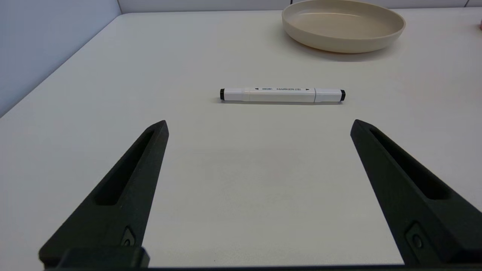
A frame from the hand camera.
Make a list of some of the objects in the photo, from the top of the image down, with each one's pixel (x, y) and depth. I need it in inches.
beige plate: [337, 26], 18.5 in
white marker pen: [287, 95], 11.6 in

